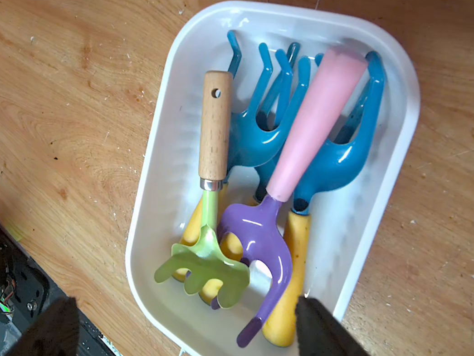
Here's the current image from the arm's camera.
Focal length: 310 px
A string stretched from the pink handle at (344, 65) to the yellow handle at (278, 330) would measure 0.189 meters.
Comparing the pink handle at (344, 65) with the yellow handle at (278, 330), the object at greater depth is the yellow handle.
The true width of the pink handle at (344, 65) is 0.024 meters.
